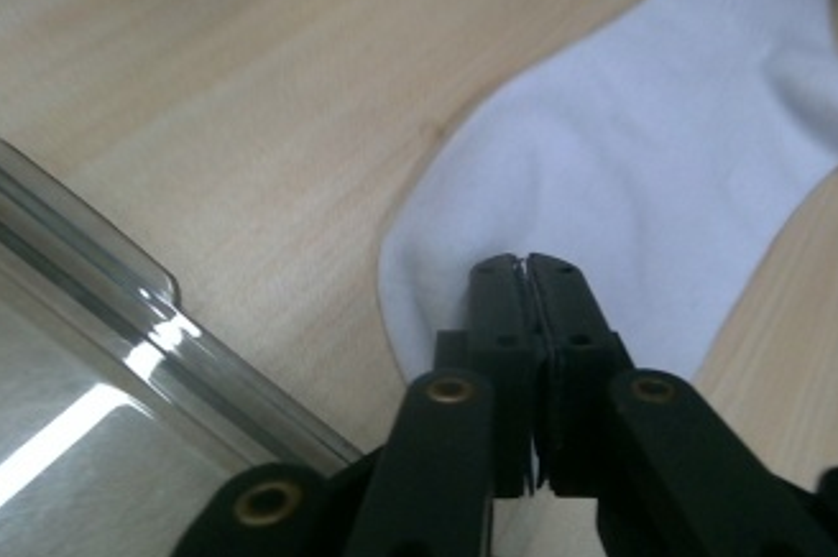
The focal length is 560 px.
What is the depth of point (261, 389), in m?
0.096
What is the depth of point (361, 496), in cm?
6.2
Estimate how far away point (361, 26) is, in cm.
13.5
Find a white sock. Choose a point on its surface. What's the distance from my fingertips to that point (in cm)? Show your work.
Where the fingertips would meet: pixel (515, 302), depth ≈ 11.4 cm
White sock: pixel (634, 164), depth ≈ 15.1 cm
Ahead = object depth − fingertip depth = 15.1 − 11.4 = 3.7 cm
Right of the fingertips ≈ 3.6 cm
Down from the fingertips ≈ -3.5 cm
Distance = √(ahead² + right² + down²) = √(3.7² + 3.6² + (-3.5)²) = 6.2 cm
